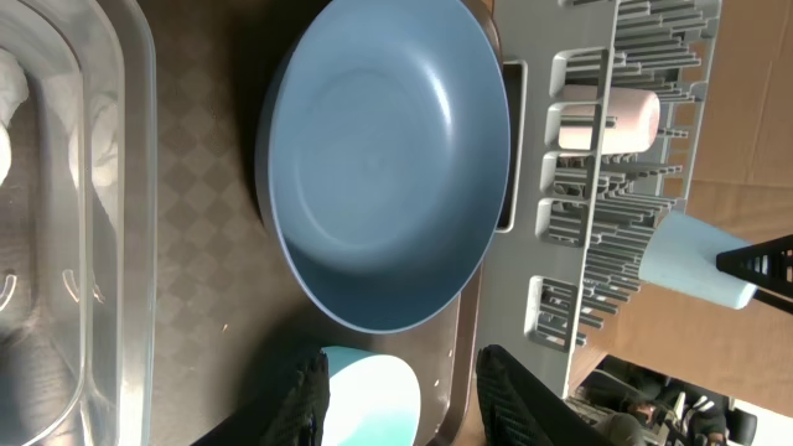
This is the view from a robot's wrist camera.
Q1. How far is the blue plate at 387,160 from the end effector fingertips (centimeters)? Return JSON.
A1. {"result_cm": 20.1}

